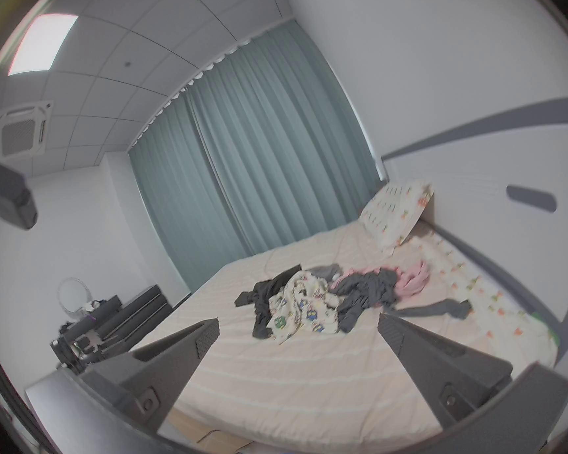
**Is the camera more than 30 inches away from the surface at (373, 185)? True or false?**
true

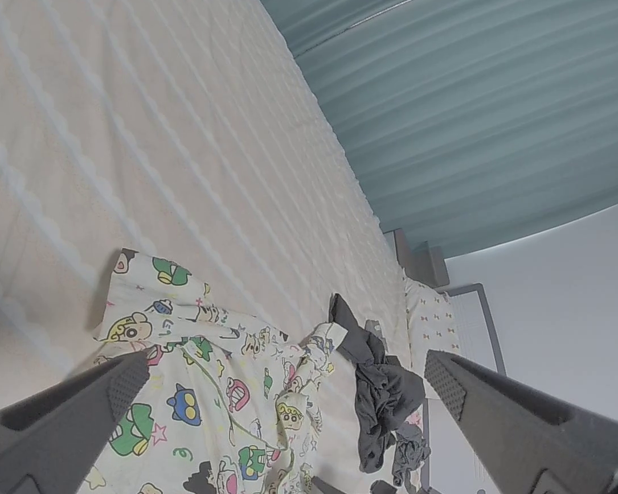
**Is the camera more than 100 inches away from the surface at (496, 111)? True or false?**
false

